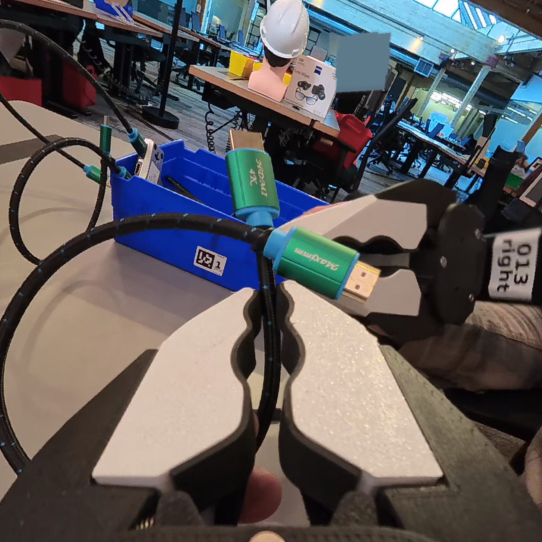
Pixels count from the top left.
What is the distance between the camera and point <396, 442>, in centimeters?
approx. 6.5 centimeters
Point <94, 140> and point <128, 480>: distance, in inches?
approx. 32.4 inches
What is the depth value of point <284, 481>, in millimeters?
approx. 265 millimeters
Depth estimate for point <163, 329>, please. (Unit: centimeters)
approx. 36.5 centimeters
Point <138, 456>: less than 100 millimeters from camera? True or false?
true
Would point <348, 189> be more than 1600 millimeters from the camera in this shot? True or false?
true
